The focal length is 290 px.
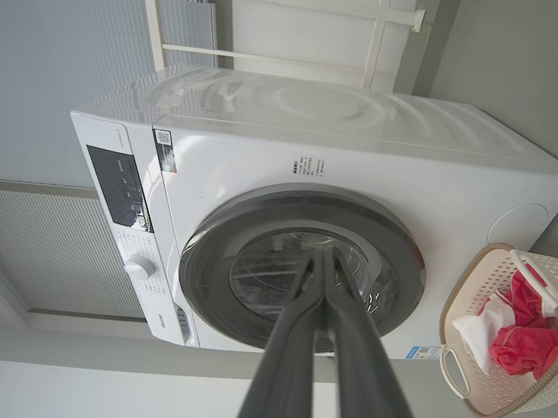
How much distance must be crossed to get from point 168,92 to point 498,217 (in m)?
0.657

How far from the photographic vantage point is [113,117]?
1.536 feet

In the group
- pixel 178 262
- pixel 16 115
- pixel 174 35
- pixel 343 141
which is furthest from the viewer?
pixel 16 115

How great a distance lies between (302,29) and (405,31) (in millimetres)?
417

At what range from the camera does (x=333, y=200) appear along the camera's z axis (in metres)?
0.437

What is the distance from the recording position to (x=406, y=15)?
1.089m

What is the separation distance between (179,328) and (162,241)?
0.905 feet

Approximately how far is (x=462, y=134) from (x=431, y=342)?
0.488 m

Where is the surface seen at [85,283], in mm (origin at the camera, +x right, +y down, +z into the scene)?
(-1250, 487, 1952)

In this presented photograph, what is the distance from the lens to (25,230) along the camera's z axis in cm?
181.2

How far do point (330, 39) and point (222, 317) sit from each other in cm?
117.1

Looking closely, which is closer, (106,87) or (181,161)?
(181,161)

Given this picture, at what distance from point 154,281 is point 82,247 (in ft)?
4.906

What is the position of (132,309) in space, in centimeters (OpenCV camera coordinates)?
(-99.5, 68.7, 202.0)

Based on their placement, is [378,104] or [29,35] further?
[29,35]

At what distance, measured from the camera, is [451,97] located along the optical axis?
94.2 centimetres

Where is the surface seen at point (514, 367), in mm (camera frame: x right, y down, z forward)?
(364, 246, 378)

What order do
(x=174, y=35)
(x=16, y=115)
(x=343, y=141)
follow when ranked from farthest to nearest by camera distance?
(x=16, y=115)
(x=174, y=35)
(x=343, y=141)

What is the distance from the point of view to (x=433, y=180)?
43.1cm

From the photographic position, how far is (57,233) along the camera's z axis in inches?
70.60

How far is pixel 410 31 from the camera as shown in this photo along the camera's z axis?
1.138 meters

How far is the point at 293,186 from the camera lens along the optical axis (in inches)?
18.38

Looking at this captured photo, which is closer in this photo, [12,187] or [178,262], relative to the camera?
[178,262]
